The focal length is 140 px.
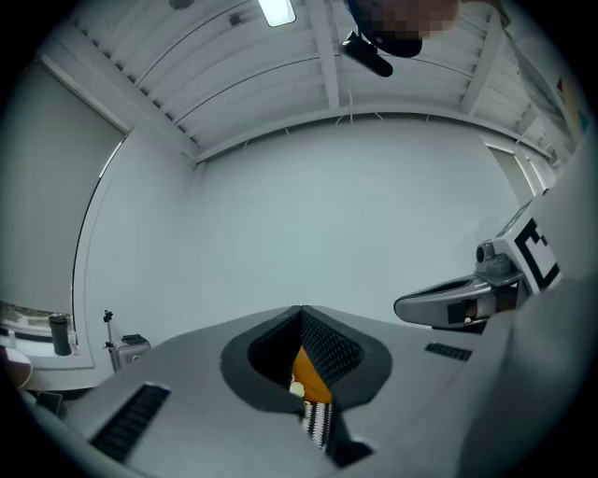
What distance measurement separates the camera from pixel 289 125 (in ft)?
4.221

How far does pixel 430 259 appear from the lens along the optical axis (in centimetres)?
78.4

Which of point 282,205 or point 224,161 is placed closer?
point 282,205

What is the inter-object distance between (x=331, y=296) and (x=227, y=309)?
0.841m

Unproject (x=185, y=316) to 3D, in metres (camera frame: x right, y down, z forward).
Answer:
(-1.158, 0.785, 1.080)

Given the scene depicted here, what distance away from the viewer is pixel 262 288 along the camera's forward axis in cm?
101.2

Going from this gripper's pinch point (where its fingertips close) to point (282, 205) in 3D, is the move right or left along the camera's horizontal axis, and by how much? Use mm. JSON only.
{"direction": "left", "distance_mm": 159}

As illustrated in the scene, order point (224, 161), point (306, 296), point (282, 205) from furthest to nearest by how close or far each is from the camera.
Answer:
point (224, 161), point (282, 205), point (306, 296)

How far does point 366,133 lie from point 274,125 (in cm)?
98.2

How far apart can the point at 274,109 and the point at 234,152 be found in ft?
2.341

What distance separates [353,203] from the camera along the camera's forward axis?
102.9 cm

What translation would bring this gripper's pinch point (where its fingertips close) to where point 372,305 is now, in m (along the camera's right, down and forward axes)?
(0.459, 0.382, 0.704)

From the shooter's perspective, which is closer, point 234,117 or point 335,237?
point 335,237

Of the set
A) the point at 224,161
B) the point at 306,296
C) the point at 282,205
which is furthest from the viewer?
the point at 224,161

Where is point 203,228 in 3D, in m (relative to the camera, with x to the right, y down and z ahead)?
(-1.024, -0.116, 1.314)

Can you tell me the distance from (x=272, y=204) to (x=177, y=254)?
4.159ft

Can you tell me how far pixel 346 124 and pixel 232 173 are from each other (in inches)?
54.91

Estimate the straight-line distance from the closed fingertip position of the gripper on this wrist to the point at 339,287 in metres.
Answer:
0.868

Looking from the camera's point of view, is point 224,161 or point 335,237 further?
point 224,161

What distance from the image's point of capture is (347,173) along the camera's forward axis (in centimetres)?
111.0

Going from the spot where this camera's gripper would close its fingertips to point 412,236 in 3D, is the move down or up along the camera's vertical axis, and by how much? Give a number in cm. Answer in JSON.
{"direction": "up", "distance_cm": 7.2}

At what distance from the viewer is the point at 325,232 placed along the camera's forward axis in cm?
102.0

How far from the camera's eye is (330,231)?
101.5cm

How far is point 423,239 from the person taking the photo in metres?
0.831

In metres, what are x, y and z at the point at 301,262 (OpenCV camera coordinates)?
(0.005, 0.170, 1.003)

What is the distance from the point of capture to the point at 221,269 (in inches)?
44.57

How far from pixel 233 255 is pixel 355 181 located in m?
1.205
